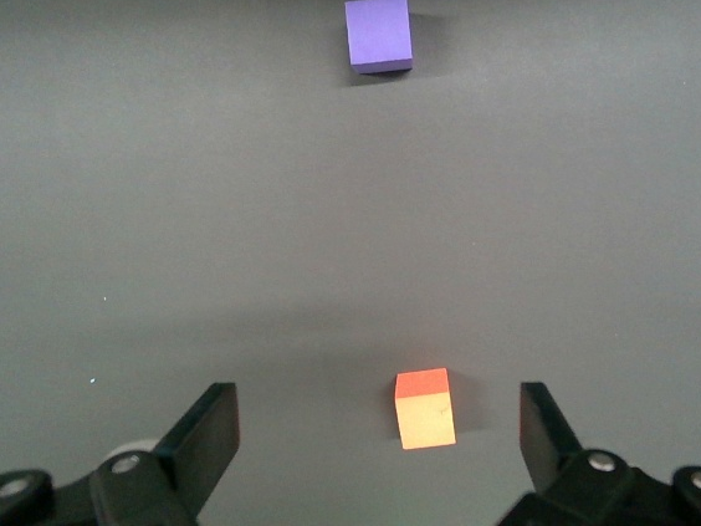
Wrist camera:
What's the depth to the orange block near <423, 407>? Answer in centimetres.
Maybe 53.6 centimetres.
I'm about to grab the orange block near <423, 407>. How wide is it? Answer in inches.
Close to 2.5 inches.
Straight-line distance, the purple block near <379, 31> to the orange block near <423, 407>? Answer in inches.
Estimated: 15.9 inches.
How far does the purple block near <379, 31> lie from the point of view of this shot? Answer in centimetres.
It's about 48.0 centimetres away.
